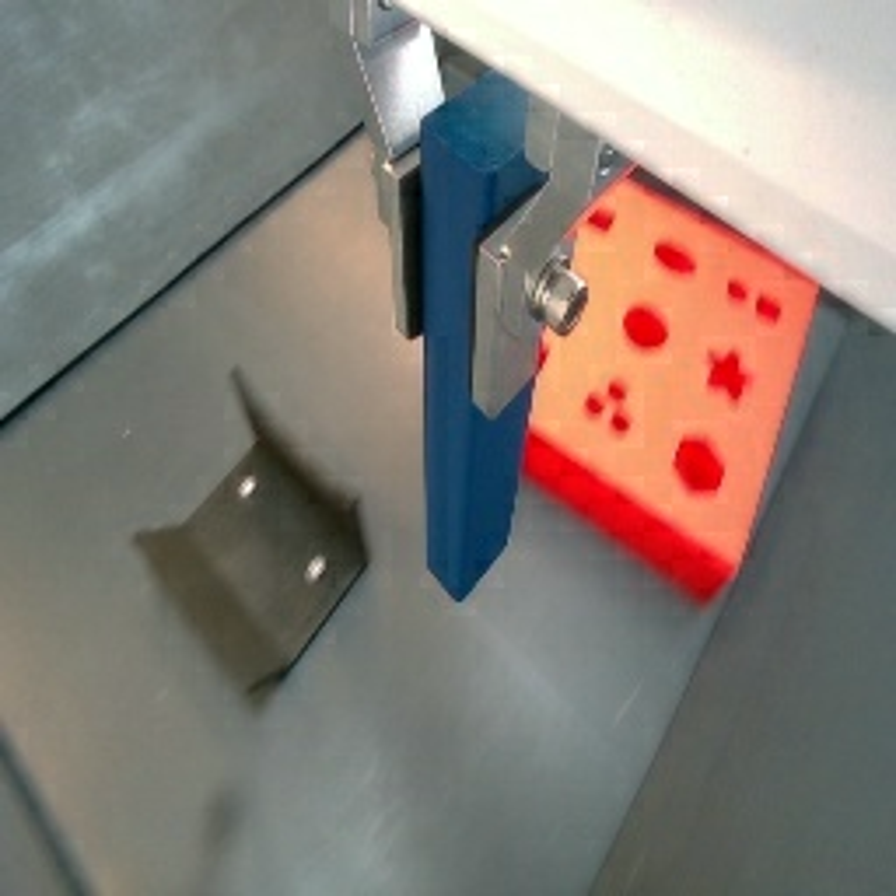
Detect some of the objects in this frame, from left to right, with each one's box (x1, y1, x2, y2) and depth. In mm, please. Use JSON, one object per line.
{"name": "black metal bracket", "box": [136, 371, 368, 693], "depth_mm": 393}
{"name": "red block with holes", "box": [525, 182, 819, 602], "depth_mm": 390}

